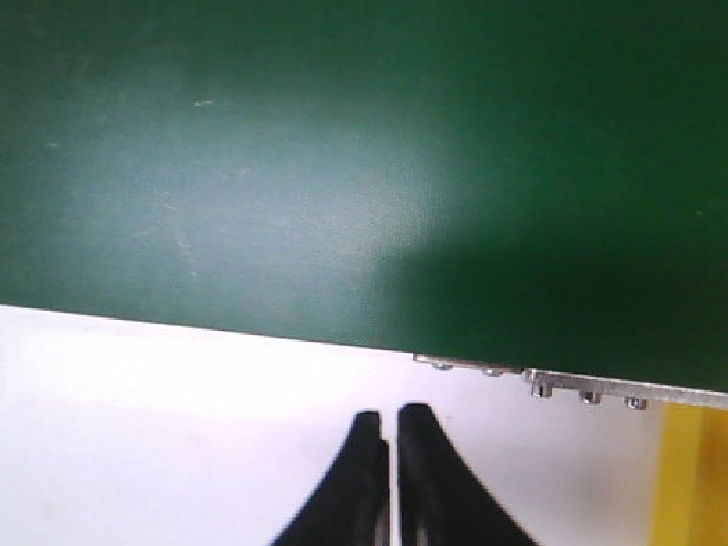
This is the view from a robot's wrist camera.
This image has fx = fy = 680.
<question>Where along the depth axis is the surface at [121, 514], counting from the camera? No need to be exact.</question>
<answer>~11 in</answer>
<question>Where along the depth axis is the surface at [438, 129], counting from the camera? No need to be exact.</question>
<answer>~8 in</answer>
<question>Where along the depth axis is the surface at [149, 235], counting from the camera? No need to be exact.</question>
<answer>~8 in</answer>
